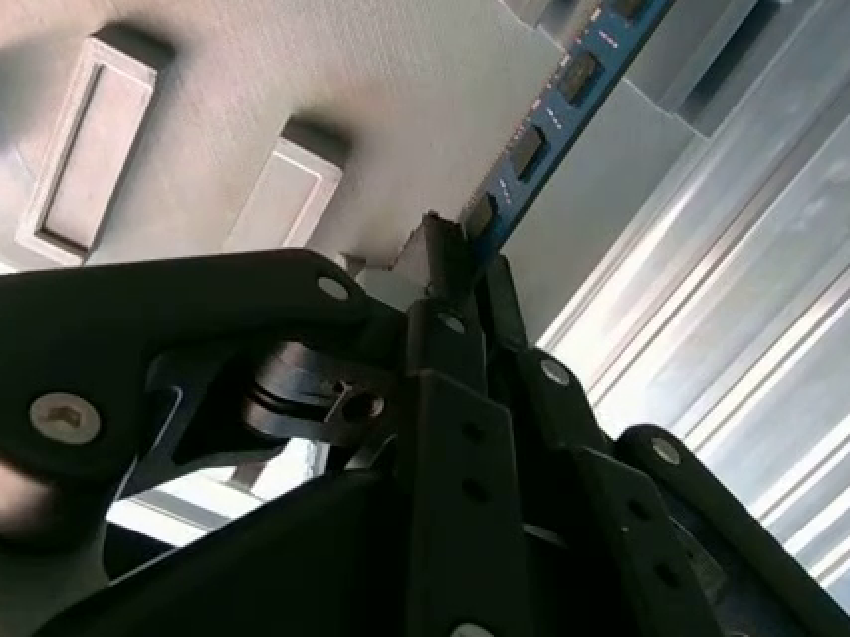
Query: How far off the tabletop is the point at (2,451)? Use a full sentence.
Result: The point at (2,451) is 13.9 cm above the tabletop.
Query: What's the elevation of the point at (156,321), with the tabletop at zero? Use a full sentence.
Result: The point at (156,321) is 11.3 cm above the tabletop.
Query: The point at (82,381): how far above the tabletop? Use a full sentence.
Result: Measured up from the tabletop, the point at (82,381) is at 12.7 cm.
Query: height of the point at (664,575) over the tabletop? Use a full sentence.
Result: Measured up from the tabletop, the point at (664,575) is at 13.3 cm.
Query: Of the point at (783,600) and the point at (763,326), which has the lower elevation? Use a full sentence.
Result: Of the point at (783,600) and the point at (763,326), the point at (763,326) is lower.
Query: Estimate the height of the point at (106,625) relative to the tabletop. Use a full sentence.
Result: Relative to the tabletop, the height of the point at (106,625) is 15.3 cm.
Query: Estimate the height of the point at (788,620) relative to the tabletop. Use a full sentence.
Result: Measured up from the tabletop, the point at (788,620) is at 12.9 cm.
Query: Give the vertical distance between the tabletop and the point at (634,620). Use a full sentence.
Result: Measured up from the tabletop, the point at (634,620) is at 14.2 cm.
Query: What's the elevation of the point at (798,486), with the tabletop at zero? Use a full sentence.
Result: Relative to the tabletop, the height of the point at (798,486) is 0.0 cm.
